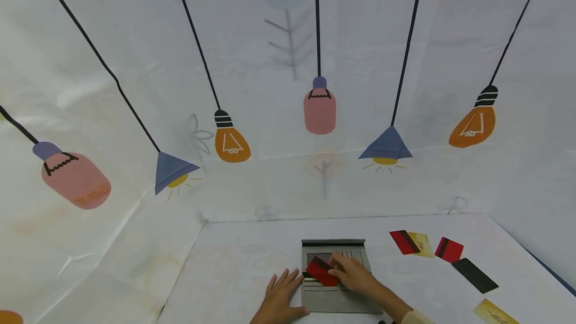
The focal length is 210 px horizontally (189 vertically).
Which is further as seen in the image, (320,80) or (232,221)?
(232,221)

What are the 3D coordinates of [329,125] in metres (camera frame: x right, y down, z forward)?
(0.104, -0.105, 0.516)

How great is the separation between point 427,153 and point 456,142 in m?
0.069

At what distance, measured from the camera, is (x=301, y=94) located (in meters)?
0.478

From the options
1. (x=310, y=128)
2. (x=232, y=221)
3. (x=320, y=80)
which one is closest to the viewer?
(x=320, y=80)

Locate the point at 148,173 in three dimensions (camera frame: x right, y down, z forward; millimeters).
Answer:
(-358, 30, 528)

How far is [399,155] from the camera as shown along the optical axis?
56.1 cm

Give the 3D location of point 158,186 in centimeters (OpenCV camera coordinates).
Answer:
(-35.2, 7.1, 56.1)

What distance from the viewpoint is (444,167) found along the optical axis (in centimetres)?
58.2

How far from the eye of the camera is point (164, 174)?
22.33 inches

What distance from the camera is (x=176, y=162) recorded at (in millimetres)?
583

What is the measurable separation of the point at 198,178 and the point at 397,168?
0.603 m

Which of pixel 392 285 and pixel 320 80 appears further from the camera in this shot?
pixel 392 285

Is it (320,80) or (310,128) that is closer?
(320,80)

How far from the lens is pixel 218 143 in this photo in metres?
0.571

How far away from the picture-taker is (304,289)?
1.787 feet

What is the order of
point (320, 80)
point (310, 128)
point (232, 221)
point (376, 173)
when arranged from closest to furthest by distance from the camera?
point (320, 80) < point (310, 128) < point (376, 173) < point (232, 221)

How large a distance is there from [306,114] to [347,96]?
4.05 inches

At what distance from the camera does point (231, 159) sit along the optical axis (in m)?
0.597

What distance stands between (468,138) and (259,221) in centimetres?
69.5

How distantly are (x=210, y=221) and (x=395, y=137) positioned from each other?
0.696 meters

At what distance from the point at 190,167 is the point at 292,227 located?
0.405 metres

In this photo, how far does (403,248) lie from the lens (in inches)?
24.14
